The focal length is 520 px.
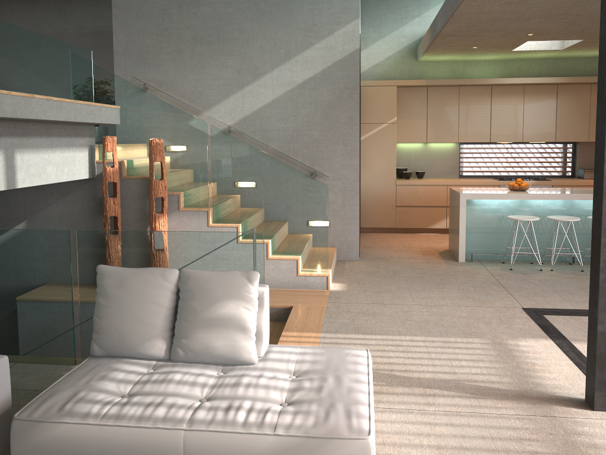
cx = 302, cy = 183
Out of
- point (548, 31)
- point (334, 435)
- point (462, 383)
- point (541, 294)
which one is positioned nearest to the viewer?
point (334, 435)

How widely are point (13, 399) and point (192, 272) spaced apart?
1.47 m

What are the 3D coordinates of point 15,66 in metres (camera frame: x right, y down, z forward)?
(-2.35, -0.95, 4.27)

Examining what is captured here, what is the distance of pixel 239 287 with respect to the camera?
9.40 ft

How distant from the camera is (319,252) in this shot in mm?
5629

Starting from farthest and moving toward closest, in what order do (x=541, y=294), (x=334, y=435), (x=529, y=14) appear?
(x=529, y=14)
(x=541, y=294)
(x=334, y=435)

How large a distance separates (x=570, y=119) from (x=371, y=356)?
6.59 metres

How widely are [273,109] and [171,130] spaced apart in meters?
1.63

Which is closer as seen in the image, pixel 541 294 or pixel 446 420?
pixel 446 420

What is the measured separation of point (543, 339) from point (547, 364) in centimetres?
49

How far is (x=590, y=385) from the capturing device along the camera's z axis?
310cm

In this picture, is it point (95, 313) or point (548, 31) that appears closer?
point (95, 313)

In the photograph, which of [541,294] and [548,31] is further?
[548,31]

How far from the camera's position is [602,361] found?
9.96 feet

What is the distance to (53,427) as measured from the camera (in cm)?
226

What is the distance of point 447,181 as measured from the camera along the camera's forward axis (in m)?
8.71

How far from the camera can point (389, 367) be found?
3.67m

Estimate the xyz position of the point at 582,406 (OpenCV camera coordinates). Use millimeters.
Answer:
(1667, 1328, 3125)

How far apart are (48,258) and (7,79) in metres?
1.54

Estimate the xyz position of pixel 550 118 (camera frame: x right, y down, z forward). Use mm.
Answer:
(4093, -1072, 8663)

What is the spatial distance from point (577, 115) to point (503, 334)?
571cm

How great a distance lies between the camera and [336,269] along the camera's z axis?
646 centimetres

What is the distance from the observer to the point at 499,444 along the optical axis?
9.00 feet
